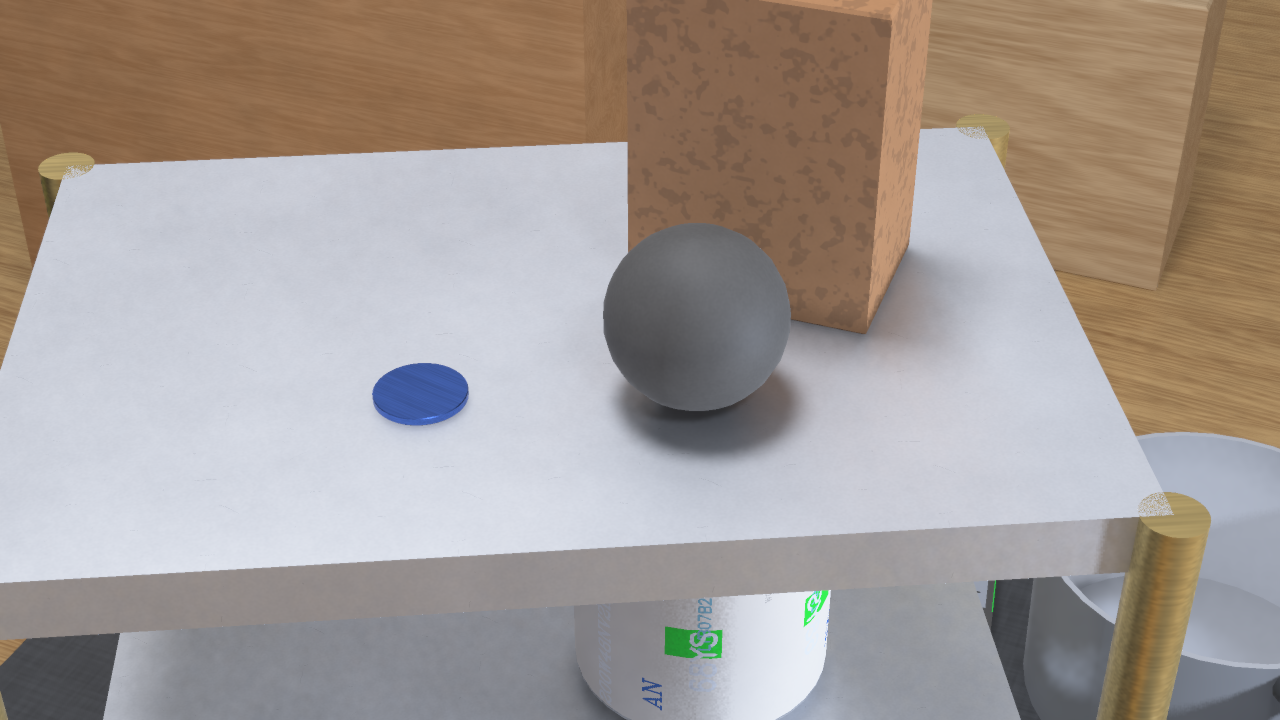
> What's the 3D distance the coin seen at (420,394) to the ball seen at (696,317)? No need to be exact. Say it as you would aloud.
Three inches.
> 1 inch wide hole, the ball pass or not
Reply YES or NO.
NO.
